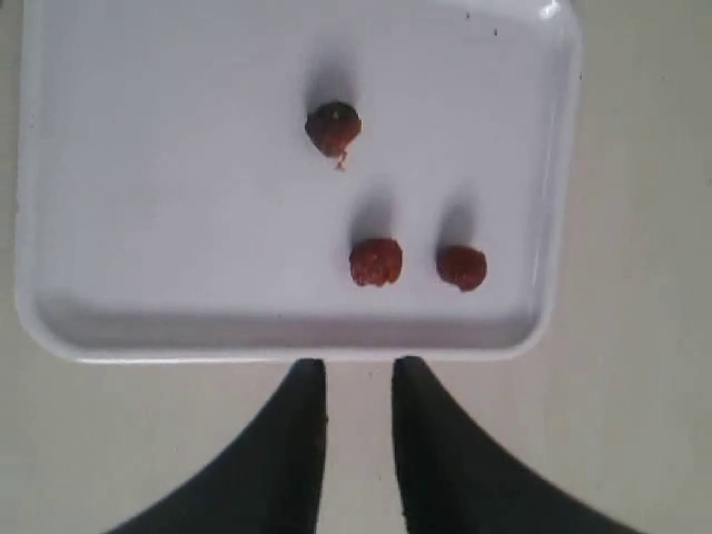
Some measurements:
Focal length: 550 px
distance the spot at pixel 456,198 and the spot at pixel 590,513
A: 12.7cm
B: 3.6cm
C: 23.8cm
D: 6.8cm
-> C
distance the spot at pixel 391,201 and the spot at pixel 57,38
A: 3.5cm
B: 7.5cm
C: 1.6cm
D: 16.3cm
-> D
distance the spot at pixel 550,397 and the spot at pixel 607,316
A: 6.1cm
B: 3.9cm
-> A
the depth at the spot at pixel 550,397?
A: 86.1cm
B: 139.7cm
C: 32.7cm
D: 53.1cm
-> C
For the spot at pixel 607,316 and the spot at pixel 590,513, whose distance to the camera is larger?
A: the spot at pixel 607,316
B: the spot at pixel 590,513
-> A
